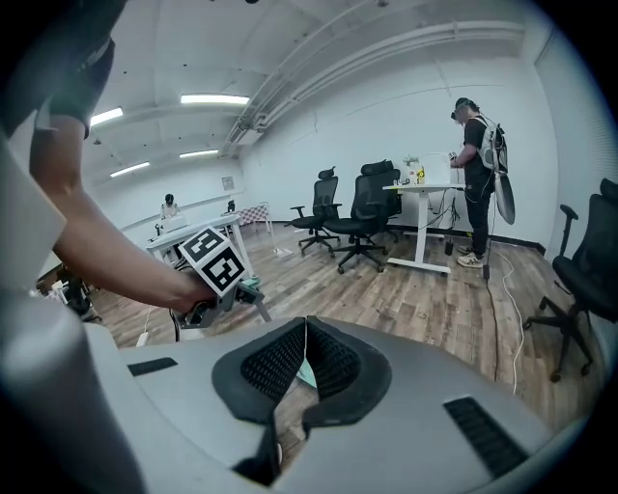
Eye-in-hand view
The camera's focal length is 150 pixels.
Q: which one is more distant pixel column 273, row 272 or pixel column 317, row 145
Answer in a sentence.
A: Looking at pixel column 273, row 272 and pixel column 317, row 145, the one further back is pixel column 317, row 145.
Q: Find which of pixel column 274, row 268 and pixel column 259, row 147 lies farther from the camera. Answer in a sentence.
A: Measured from the camera, the farther of pixel column 274, row 268 and pixel column 259, row 147 is pixel column 259, row 147.
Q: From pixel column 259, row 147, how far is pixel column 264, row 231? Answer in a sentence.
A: The vector from pixel column 259, row 147 to pixel column 264, row 231 has a length of 2.80 m.
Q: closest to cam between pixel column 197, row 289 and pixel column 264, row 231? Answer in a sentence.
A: Between pixel column 264, row 231 and pixel column 197, row 289, the nearer to the camera turns out to be pixel column 197, row 289.
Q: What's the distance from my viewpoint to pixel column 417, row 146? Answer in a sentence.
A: The depth of pixel column 417, row 146 is 1.51 m.
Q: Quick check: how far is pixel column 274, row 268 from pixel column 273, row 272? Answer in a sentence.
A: From pixel column 274, row 268 to pixel column 273, row 272 it is 0.10 m.
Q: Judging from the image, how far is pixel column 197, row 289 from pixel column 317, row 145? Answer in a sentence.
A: The segment joining pixel column 197, row 289 and pixel column 317, row 145 has a length of 3.30 m.
